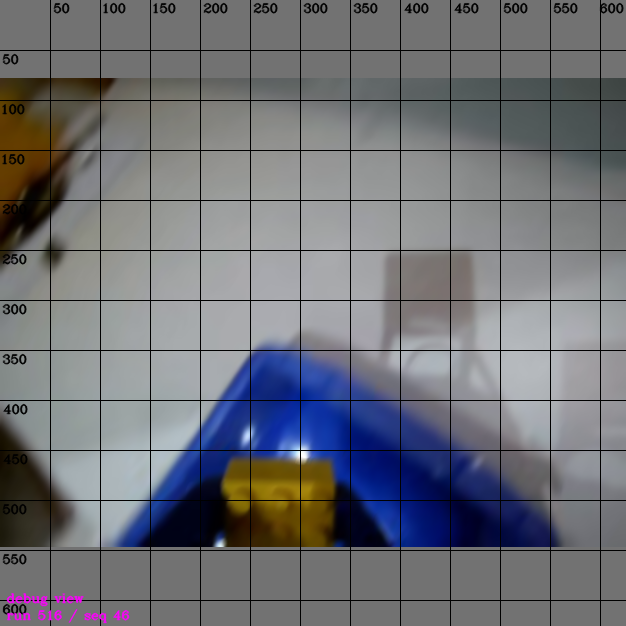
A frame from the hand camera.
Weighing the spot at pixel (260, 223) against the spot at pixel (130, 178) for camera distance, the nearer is the spot at pixel (260, 223).
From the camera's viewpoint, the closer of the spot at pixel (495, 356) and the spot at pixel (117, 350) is the spot at pixel (495, 356).
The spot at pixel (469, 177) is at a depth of 20.9 centimetres.
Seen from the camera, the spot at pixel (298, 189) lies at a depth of 24.6 centimetres.
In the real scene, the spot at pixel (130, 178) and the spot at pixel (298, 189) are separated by 16.9 centimetres, point to point.
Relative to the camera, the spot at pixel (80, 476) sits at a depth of 25.0 centimetres.
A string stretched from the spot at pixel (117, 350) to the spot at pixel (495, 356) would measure 26.1 centimetres.
